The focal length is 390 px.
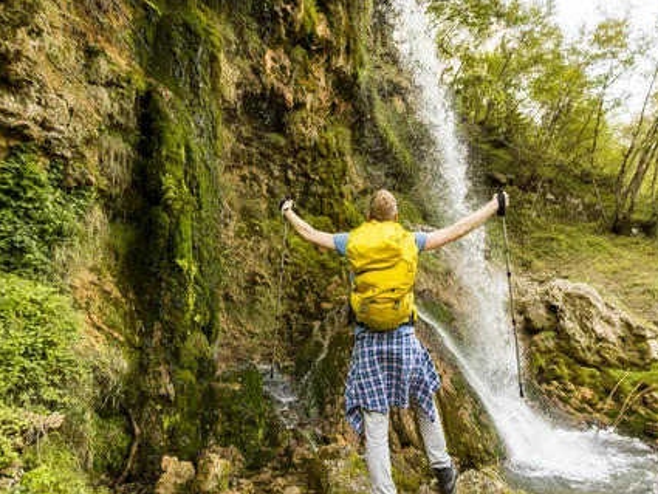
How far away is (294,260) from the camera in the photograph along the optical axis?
310 inches

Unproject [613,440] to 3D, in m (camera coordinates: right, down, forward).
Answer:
(5.47, 3.70, 7.44)

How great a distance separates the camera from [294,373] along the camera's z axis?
662 cm

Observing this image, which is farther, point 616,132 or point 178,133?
point 616,132

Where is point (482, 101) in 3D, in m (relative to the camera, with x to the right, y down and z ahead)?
(7.00, -6.65, 17.35)

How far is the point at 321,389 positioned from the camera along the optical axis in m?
5.95

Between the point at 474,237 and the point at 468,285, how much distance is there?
3020 millimetres

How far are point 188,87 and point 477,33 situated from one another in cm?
1529

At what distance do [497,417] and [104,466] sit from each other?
6.39 m

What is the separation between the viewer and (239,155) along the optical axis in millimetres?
7954

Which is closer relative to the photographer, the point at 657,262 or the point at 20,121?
the point at 20,121

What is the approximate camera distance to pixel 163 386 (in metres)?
4.46

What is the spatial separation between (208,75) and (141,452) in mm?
5169

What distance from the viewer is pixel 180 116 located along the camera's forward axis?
5.26 metres

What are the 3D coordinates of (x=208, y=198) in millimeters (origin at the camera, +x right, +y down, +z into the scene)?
(-1726, -697, 5608)

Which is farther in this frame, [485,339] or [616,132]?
[616,132]

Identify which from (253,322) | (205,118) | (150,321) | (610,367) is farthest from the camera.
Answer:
(610,367)

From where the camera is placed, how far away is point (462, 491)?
11.5 ft

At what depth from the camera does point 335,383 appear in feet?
19.2

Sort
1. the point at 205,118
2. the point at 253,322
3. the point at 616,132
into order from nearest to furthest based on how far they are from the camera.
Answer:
the point at 205,118, the point at 253,322, the point at 616,132

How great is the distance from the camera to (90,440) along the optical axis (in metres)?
3.47

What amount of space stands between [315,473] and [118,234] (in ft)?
11.4

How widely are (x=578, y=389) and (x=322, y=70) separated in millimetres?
9827
